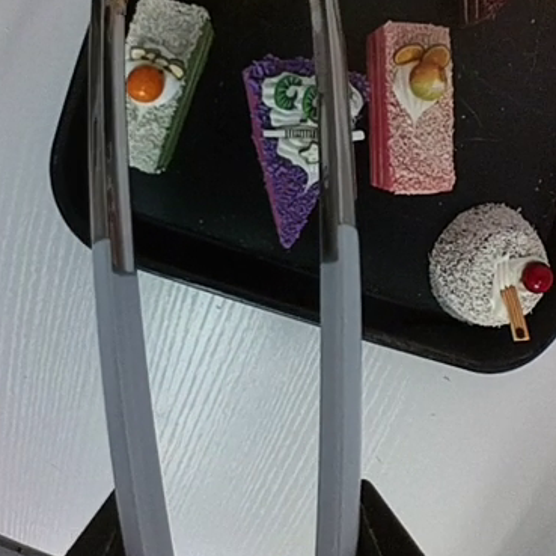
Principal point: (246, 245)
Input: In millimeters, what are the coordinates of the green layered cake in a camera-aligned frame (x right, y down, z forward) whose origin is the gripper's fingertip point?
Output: [-27, -127, 83]
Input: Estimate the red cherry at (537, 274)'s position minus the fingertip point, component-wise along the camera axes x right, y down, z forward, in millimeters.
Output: [120, -40, 97]
